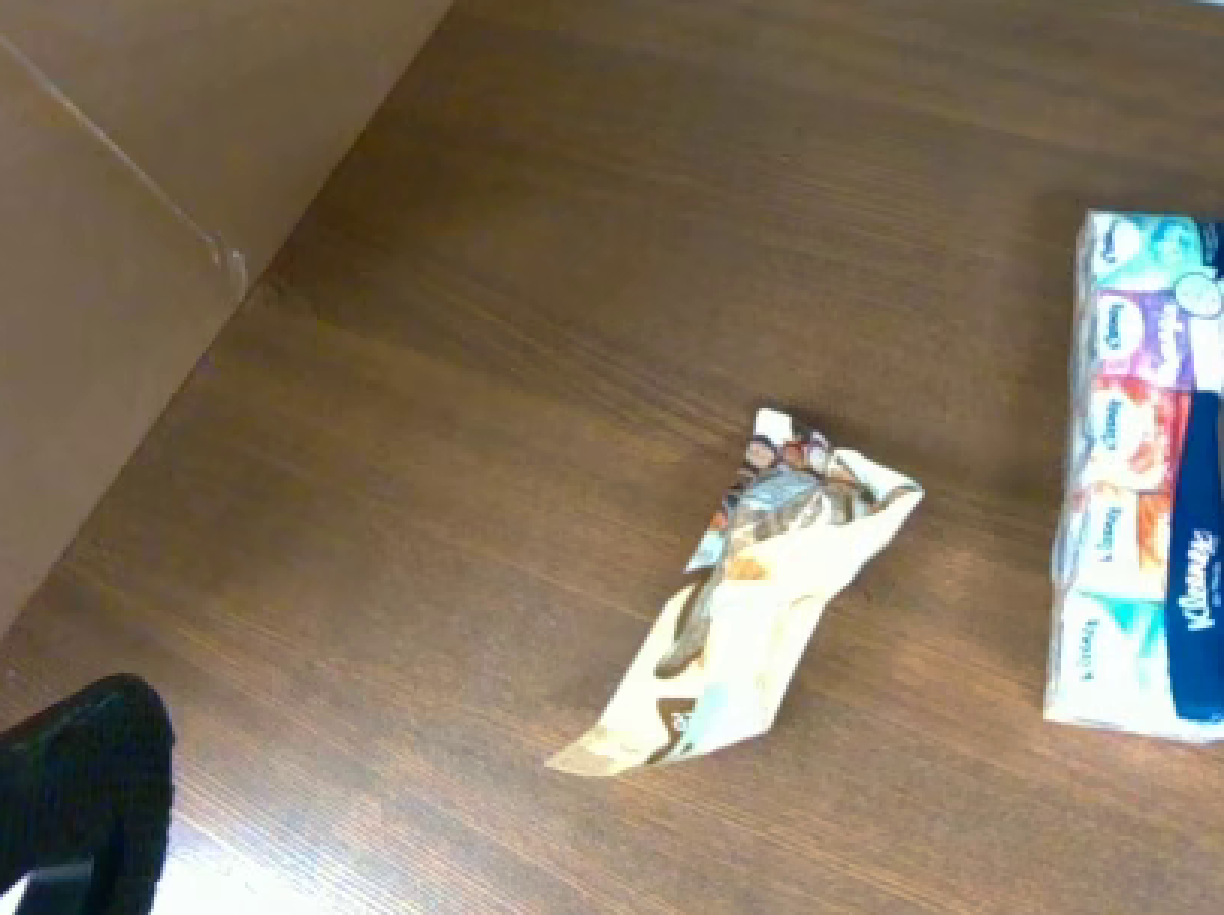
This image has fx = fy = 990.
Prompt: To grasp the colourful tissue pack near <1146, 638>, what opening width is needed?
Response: 2.7 in

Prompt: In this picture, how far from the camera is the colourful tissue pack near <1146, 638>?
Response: 16.9 in

